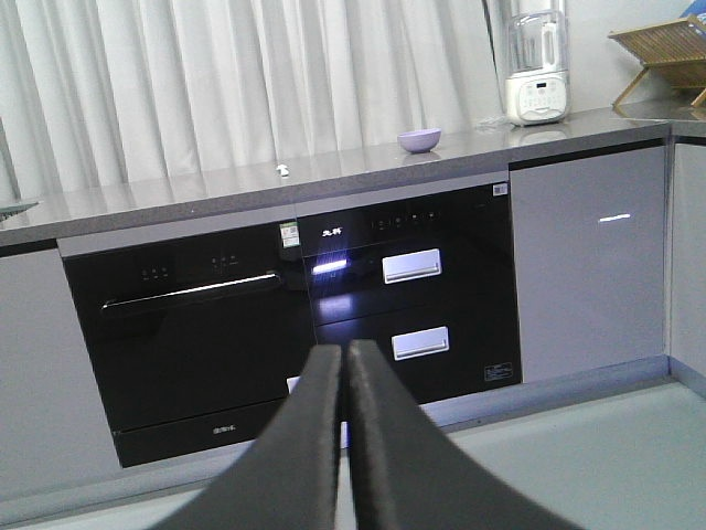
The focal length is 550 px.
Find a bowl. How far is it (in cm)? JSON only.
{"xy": [423, 140], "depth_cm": 156.7}
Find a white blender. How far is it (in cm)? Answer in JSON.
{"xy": [537, 82], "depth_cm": 178.2}
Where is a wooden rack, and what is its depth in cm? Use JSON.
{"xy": [670, 50], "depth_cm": 183.7}
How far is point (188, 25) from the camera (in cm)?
182.3
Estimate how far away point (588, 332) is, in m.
1.636
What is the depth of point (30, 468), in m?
1.455
